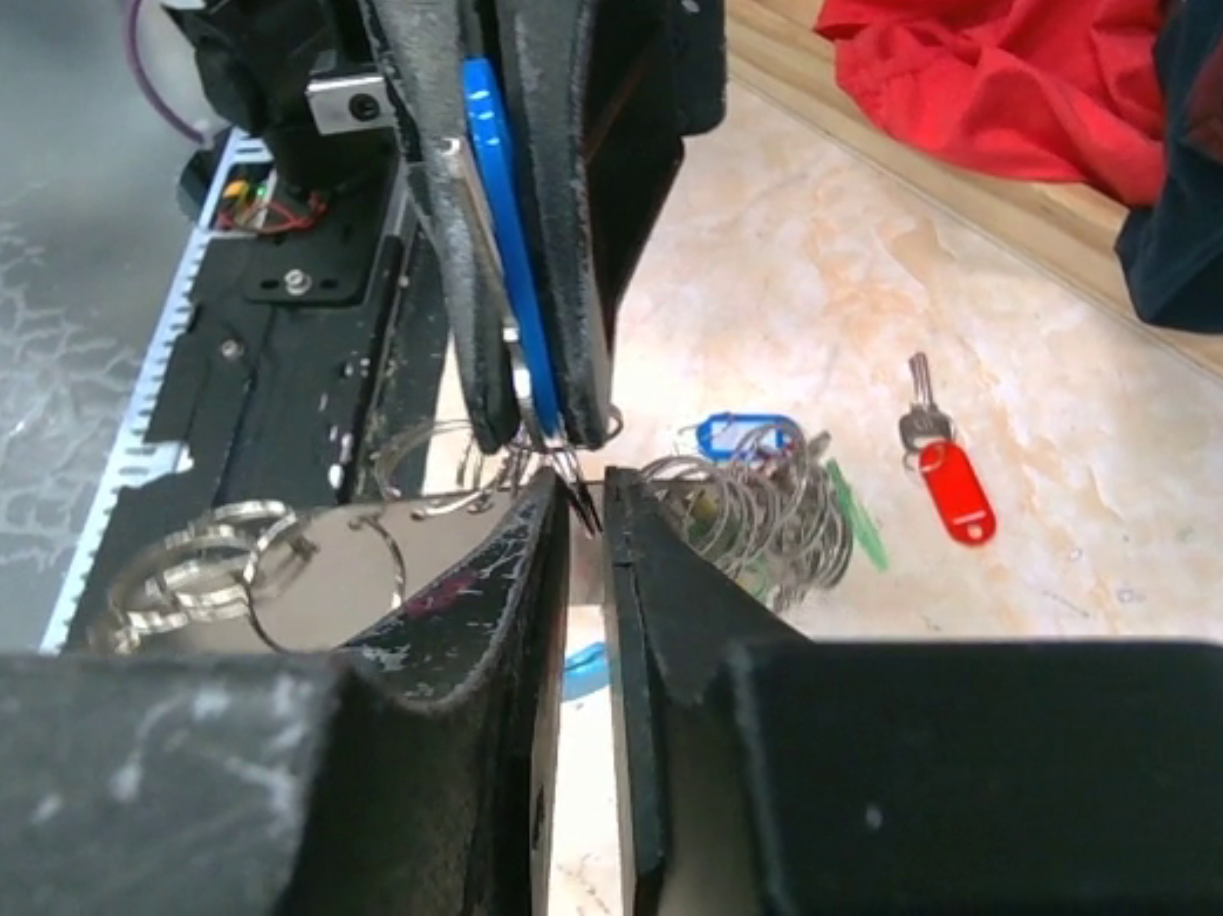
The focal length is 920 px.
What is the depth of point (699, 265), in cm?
48.5
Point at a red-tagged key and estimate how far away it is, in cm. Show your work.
Position in the image: (945, 465)
Edges: (934, 444), (981, 543)
Apparent span = √((981 − 934)² + (543 − 444)²) = 110 px
Actual span ≈ 4.7 cm
Distance = focal length × actual span / apparent span = 920 × 4.7 / 110 = 39.3 cm
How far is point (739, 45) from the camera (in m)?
0.523
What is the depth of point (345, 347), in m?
0.487
